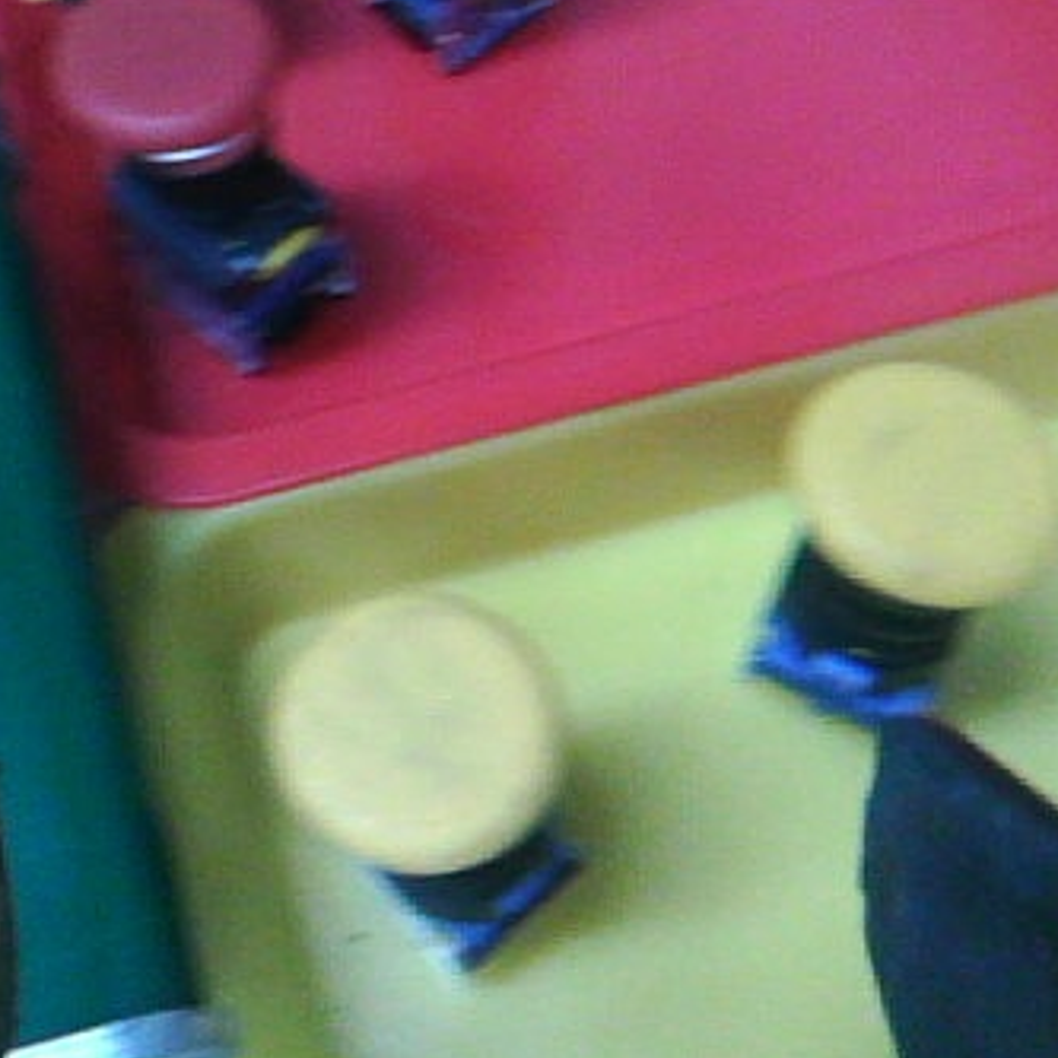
the red tray at (973, 4) / the yellow button at (414, 716) distance: 234 mm
the yellow button at (414, 716) measured width: 38 mm
farthest of the yellow button at (414, 716) and the red tray: the red tray
